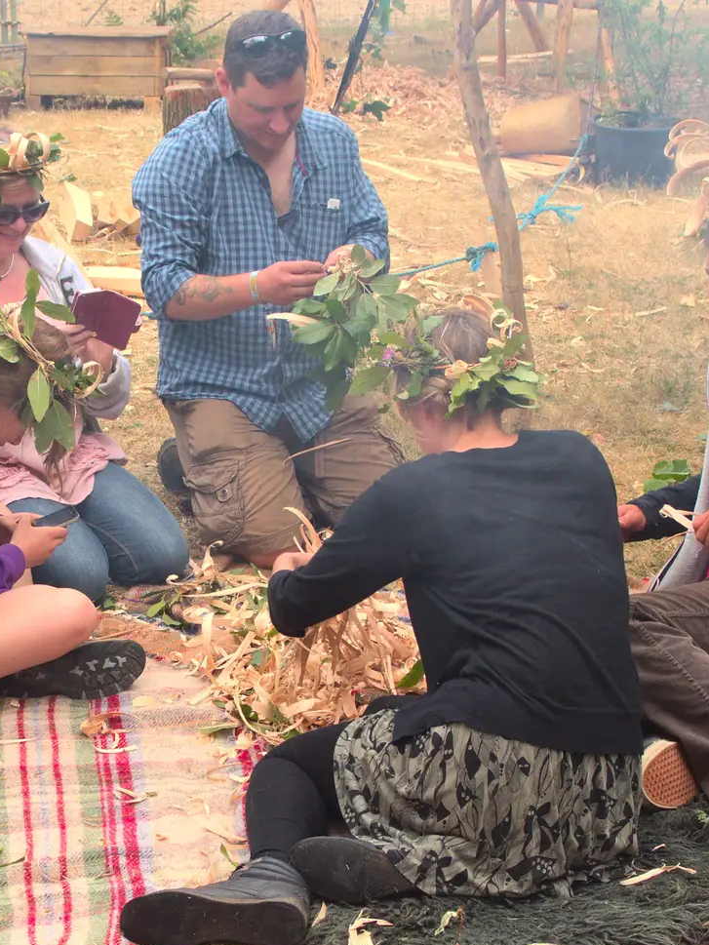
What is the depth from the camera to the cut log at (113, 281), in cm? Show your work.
Edges: (85, 275), (141, 280)
Real span across the view ≈ 33.4 cm
Apparent span = √((141 − 85)² + (280 − 275)²) = 56 px
Focal length ≈ 1380 px
Distance from the camera = focal length × real span / apparent span = 1380 × 33.4 / 56 = 823.1 cm
